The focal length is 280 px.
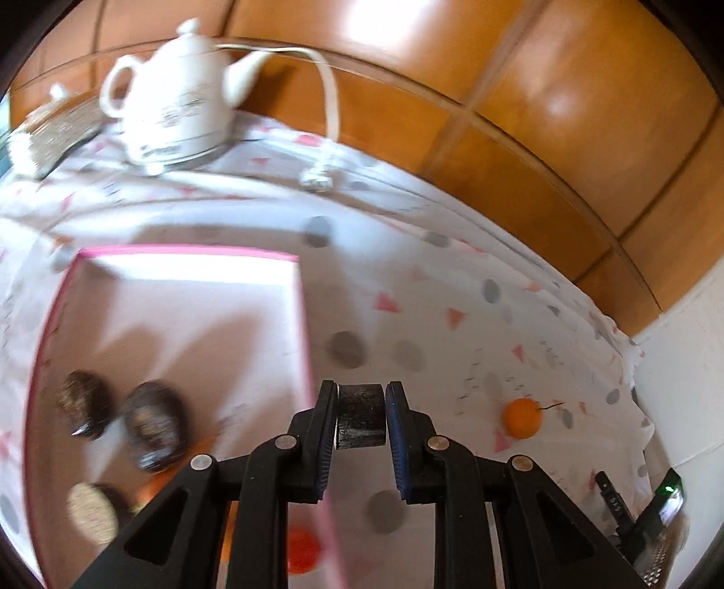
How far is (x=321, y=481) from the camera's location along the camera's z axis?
0.064m

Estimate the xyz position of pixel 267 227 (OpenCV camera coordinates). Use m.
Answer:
(-0.082, -0.077, 0.229)

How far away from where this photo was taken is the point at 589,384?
12.36 inches

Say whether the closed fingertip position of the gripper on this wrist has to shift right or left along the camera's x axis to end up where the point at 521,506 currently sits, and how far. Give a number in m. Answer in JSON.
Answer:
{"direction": "right", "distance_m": 0.037}

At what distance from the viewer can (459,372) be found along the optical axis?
234 millimetres

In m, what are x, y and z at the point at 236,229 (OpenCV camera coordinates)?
(-0.107, -0.074, 0.219)

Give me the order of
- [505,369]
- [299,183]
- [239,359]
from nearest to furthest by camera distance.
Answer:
[239,359], [505,369], [299,183]

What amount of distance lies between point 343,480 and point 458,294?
8.88 inches

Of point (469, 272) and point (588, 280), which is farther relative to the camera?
point (588, 280)

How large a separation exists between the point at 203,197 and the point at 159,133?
0.115 m

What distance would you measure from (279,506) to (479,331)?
0.271m

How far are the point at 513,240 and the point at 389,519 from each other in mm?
429

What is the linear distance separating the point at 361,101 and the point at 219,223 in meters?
0.254

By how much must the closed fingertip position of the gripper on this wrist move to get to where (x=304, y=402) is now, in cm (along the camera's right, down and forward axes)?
(-2.9, 1.2, 1.3)

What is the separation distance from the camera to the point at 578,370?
1.057ft

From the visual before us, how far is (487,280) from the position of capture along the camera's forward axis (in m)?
0.314

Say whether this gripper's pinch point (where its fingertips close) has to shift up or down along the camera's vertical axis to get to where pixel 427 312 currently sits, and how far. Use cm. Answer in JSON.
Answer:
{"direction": "up", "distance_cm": 3.7}

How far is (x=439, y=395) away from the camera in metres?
0.212

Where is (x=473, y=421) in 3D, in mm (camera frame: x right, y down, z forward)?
(97, 90, 210)

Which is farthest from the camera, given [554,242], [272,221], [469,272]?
[554,242]

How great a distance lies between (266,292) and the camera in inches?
7.77

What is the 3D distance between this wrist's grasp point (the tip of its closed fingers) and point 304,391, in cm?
3.4

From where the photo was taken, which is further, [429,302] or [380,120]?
[380,120]

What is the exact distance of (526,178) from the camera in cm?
32.7

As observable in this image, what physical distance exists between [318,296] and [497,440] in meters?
0.200

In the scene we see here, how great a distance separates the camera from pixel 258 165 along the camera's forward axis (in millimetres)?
292
